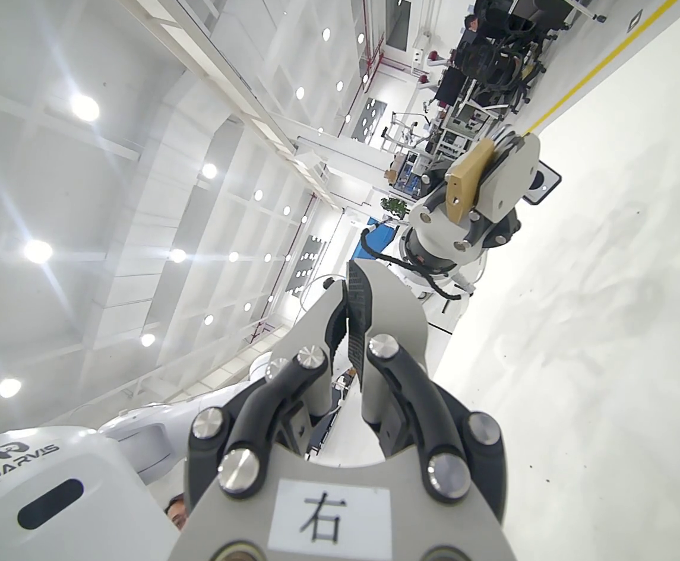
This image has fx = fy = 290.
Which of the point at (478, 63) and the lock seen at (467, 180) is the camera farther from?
point at (478, 63)
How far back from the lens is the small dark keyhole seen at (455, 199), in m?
0.18
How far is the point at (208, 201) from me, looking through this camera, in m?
4.08
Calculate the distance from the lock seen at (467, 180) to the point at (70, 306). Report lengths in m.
4.16
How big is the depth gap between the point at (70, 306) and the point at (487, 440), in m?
2.89
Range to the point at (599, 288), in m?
0.27
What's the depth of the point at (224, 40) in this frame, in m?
3.01
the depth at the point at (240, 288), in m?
5.83
